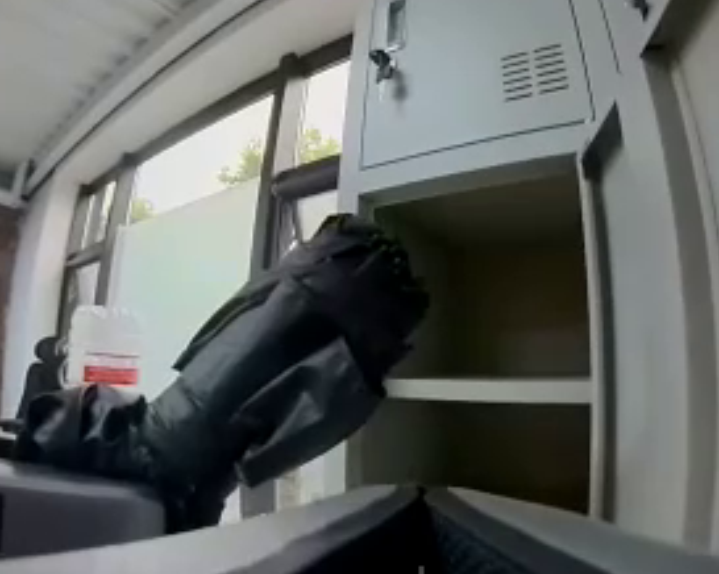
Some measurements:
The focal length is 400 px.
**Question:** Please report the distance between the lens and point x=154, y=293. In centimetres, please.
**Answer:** 224.8 cm

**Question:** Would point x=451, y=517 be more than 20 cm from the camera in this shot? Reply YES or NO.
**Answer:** NO

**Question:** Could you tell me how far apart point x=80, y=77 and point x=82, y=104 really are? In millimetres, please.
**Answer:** 327 mm

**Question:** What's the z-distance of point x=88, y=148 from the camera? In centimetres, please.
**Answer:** 270.3 cm

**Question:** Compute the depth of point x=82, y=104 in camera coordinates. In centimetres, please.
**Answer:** 257.7 cm

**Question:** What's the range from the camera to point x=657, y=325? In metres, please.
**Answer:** 0.185 m

